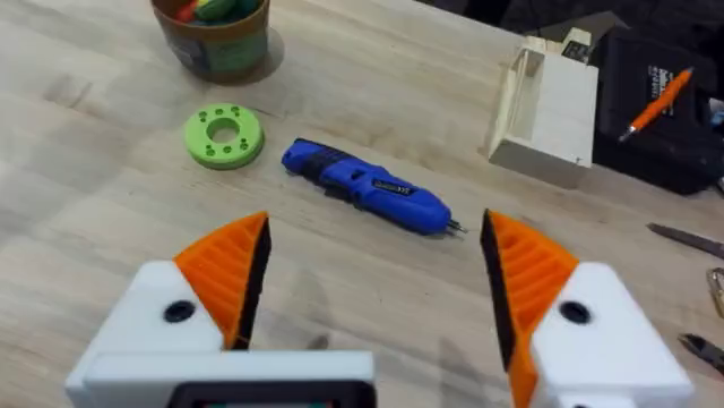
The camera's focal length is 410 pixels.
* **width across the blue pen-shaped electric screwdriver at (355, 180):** 0.051 meters.
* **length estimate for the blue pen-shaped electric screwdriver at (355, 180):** 0.223 meters.
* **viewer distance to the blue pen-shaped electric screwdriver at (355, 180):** 0.464 meters.
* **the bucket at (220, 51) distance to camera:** 0.496 meters.
